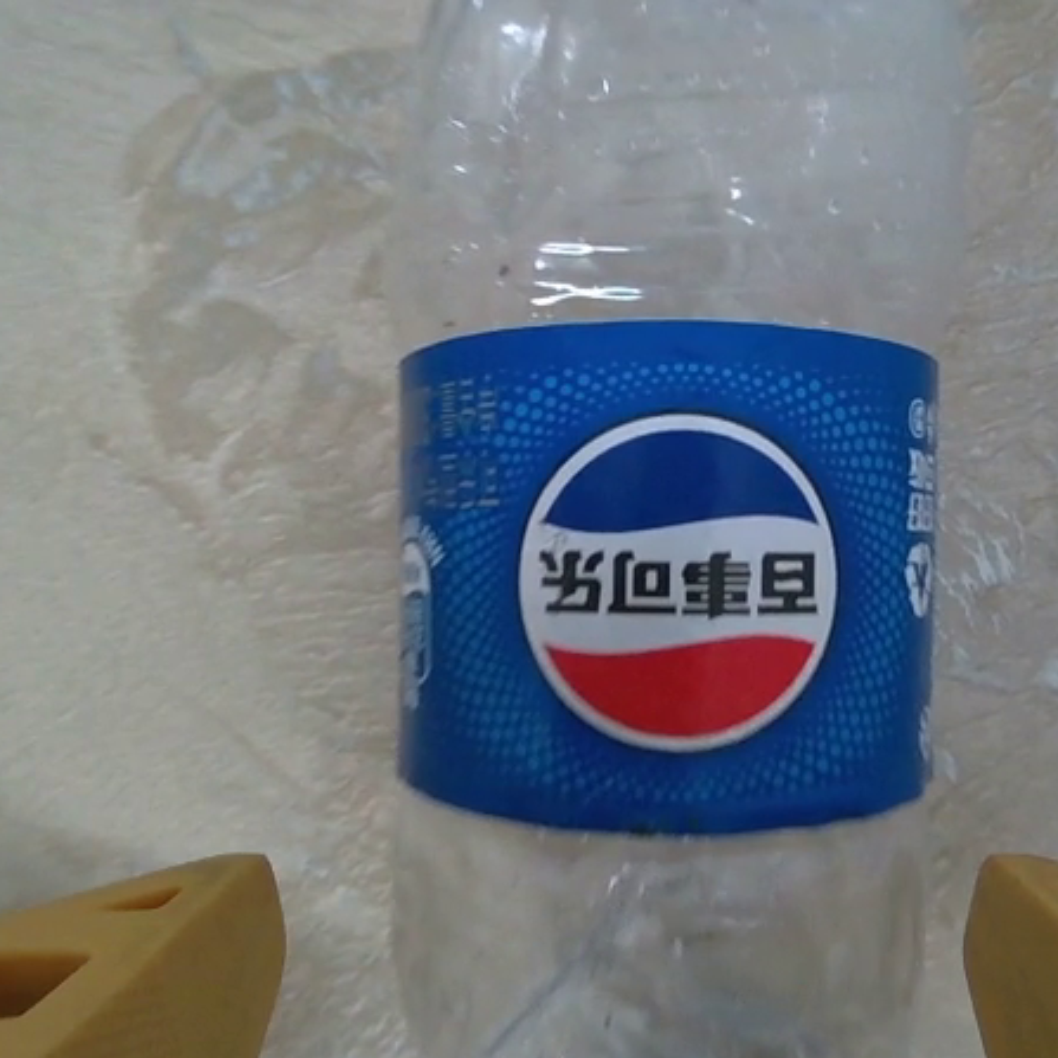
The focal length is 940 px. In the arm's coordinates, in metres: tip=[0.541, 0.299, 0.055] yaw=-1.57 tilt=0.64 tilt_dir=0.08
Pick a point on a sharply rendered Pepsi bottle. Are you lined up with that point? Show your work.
Sharply rendered Pepsi bottle: pixel (678, 247)
Going straight down, the gripper lands at: (623, 898)
Gap right in the image ≈ 0.005 m
Gap up in the image ≈ 0.056 m
Image right, in the arm's axes = (cos(yaw), sin(yaw)) = (cos(-1.57), sin(-1.57)) = (0.001, -1.000)
Image up, in the arm's axes = (-sin(yaw), cos(yaw)) = (1.000, 0.001)
Move = gap right · image right + gap up · image up = 0.005 · (0.001, -1.000) + 0.056 · (1.000, 0.001) = (0.056, -0.005) m
Goal = tip + move = (0.541, 0.299) + (0.056, -0.005) = (0.597, 0.294) m
Length of the move = √(0.056² + (-0.005)²) = 0.056 m
Lined up (within 0.02 m)? 0.056 ≥ 0.02, so no
